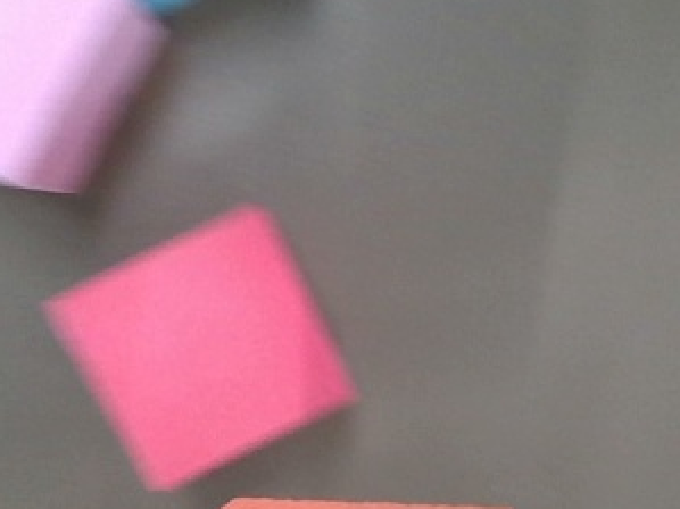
Compared with the spot at (x=644, y=7), is the spot at (x=51, y=117) farther from the camera? Reply YES or NO.

NO

How much distance separates the camera from the spot at (x=292, y=144)? Answer in cm.

29.7 cm

how far the spot at (x=471, y=126) from the spot at (x=553, y=132)
Answer in cm.

2.8 cm

dist the spot at (x=349, y=32) to the spot at (x=51, y=117)? Answer in cm.

10.3 cm

Measure the straight-line distance from the spot at (x=608, y=112) to the spot at (x=292, y=144). Answer in cm.

10.8 cm

